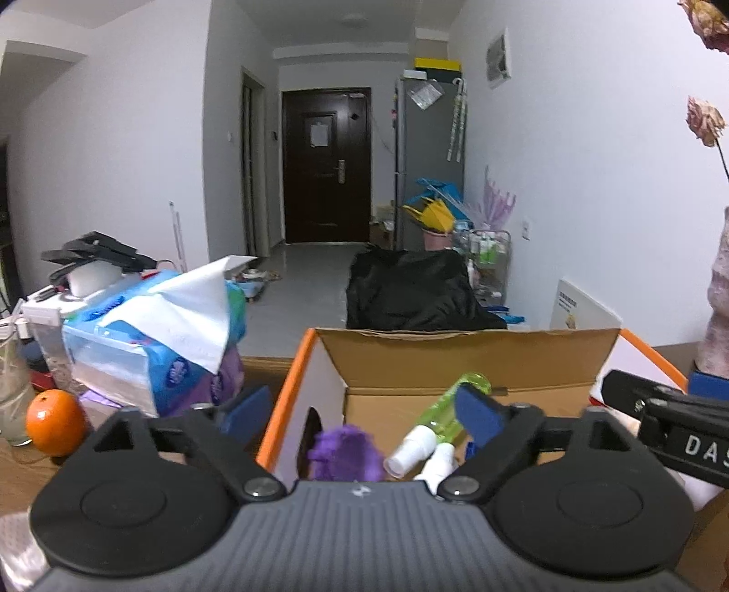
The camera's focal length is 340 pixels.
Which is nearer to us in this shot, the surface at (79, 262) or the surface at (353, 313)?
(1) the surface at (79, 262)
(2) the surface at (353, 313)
1

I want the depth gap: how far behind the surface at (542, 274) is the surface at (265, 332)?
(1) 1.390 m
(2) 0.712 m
2

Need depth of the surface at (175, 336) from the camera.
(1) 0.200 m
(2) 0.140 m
1

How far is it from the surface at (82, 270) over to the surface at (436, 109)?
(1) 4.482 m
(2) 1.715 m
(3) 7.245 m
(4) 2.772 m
4

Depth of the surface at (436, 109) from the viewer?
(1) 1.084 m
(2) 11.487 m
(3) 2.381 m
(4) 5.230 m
3

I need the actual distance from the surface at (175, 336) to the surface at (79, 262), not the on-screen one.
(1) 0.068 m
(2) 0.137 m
2

